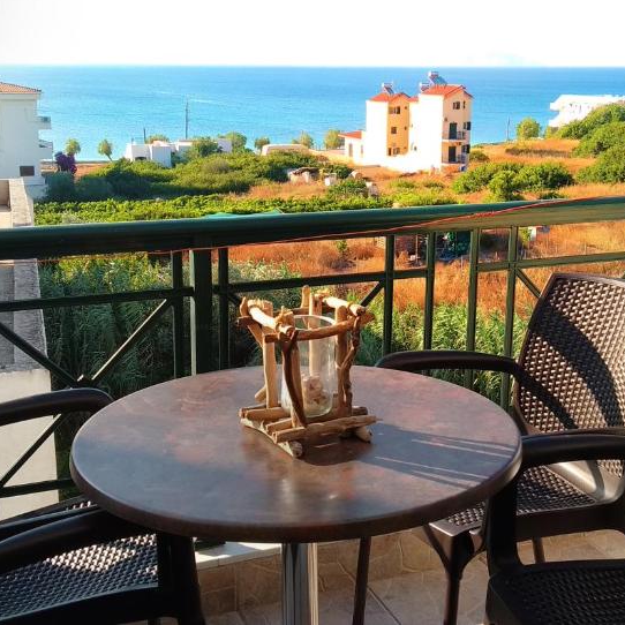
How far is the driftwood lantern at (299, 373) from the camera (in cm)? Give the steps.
Edge pixels: (304, 290), (304, 454)
Real size ~ 26.2 cm
Size in pixels = 454 - 290 = 164 px
Focal length ~ 970 px
Distance = focal length * real size / size in pixels = 970 * 26.2 / 164 = 155.0 cm
